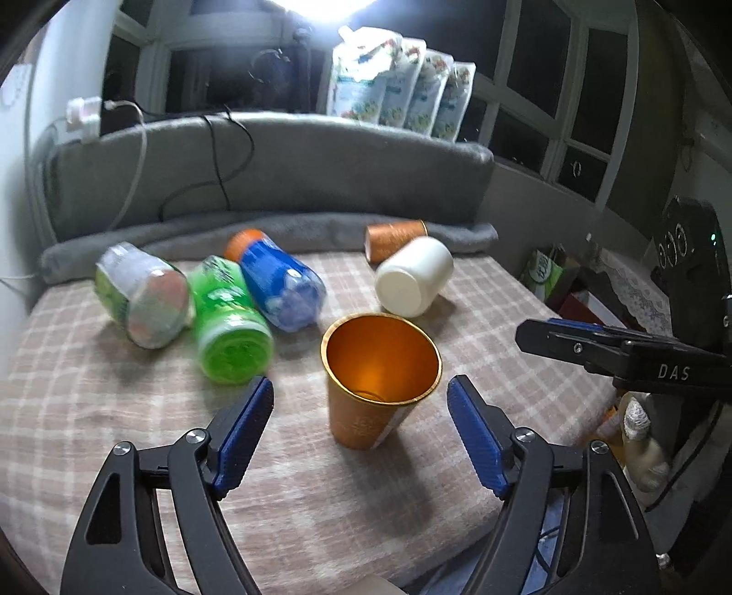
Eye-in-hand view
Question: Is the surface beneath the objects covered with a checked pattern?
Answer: Yes, the surface has a checked pattern.

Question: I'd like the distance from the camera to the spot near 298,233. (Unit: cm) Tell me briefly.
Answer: Around 38.7 centimeters.

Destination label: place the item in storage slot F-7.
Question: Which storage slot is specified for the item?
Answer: F-7

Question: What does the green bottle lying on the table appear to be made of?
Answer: Plastic

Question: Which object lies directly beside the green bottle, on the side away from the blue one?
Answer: A clear container lying on its side

